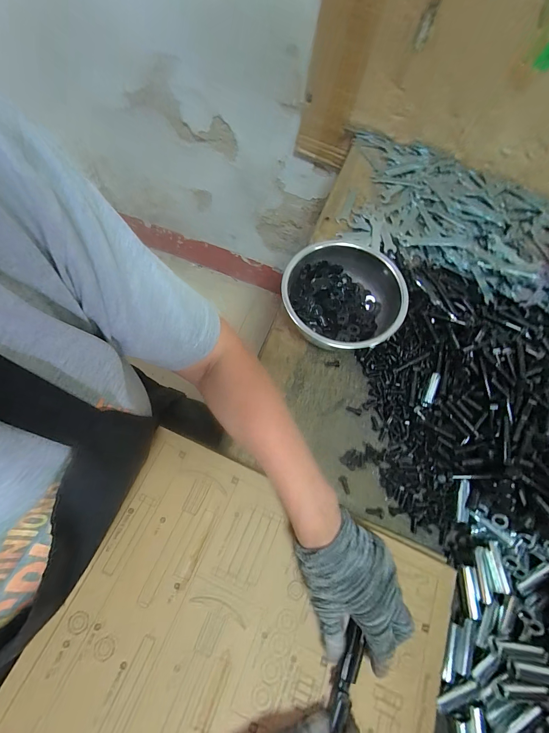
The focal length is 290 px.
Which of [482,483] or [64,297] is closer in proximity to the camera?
[64,297]

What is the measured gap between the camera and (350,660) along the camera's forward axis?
10.85 inches

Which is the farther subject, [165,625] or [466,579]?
[466,579]

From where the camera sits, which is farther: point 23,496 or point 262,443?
point 262,443

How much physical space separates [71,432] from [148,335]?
0.086 metres

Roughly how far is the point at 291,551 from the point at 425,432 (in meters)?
0.225

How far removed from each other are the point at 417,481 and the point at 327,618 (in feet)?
0.601

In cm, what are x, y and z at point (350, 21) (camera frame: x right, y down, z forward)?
(9.9, -45.2, 38.6)

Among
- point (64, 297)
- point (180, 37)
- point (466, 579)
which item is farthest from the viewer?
point (180, 37)

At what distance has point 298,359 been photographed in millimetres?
428

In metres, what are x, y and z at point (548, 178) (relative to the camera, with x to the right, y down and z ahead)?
(0.490, -0.336, 0.526)

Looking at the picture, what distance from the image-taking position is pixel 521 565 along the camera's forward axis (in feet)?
1.056

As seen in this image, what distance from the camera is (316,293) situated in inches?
17.05

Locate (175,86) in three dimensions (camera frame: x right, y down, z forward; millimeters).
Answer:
(-199, -563, 592)

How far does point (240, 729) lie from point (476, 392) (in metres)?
0.426

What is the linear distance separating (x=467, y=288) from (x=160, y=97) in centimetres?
72.8

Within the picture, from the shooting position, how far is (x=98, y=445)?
21.3cm

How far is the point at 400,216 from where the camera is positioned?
1.682 feet

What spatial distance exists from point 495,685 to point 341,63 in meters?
0.794

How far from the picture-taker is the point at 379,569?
0.875 ft

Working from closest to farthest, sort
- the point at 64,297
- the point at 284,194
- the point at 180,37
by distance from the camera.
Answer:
the point at 64,297 → the point at 180,37 → the point at 284,194

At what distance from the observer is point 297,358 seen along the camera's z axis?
1.408 feet

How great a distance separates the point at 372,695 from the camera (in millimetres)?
275
